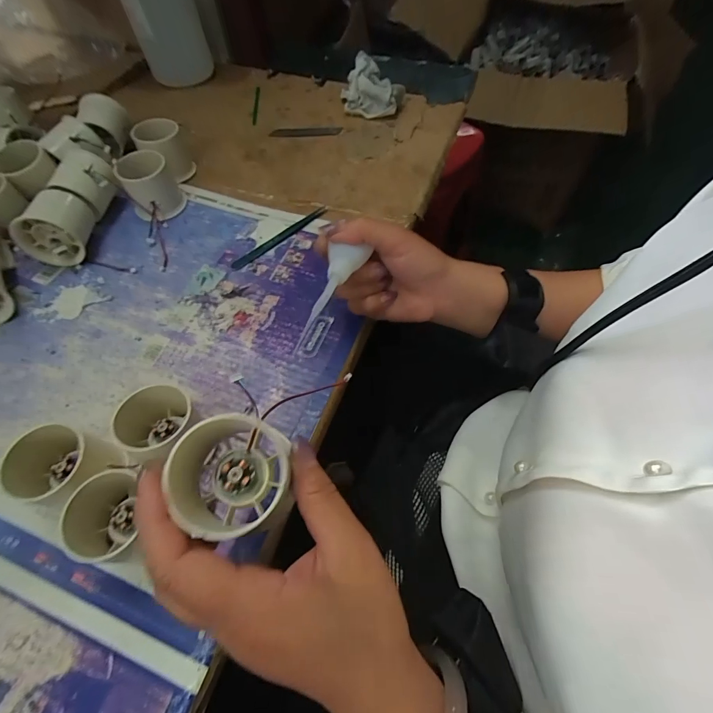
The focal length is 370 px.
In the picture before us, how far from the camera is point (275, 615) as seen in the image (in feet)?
0.48

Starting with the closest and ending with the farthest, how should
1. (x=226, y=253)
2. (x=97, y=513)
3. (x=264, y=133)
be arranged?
1. (x=97, y=513)
2. (x=226, y=253)
3. (x=264, y=133)

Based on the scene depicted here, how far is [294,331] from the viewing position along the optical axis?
343mm

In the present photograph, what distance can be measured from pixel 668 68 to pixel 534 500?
1.82m

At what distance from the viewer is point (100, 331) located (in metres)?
0.34

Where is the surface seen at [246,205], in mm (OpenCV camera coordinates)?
(-128, -176, 435)

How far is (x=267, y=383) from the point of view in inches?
12.60

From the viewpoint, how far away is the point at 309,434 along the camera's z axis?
0.978 feet

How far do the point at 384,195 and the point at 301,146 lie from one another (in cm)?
15.2

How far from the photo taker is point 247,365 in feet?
1.07

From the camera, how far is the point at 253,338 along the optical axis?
1.114ft

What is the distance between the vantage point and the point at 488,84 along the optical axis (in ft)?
3.56

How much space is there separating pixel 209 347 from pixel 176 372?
0.114ft

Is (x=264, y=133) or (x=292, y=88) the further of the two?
(x=292, y=88)

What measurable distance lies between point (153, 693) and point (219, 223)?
0.40 meters

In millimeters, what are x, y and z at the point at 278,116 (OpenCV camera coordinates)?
(-112, -342, 533)

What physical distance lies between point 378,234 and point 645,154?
5.475ft

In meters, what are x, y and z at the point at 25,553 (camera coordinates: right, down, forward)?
(-0.224, 0.133, 0.253)

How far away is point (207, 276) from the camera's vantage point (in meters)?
0.38

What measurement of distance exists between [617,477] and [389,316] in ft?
0.65

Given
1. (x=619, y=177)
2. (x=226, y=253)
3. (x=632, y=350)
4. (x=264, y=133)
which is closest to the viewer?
(x=632, y=350)

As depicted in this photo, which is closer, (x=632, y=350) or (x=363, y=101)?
(x=632, y=350)

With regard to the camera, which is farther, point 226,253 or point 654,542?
point 226,253
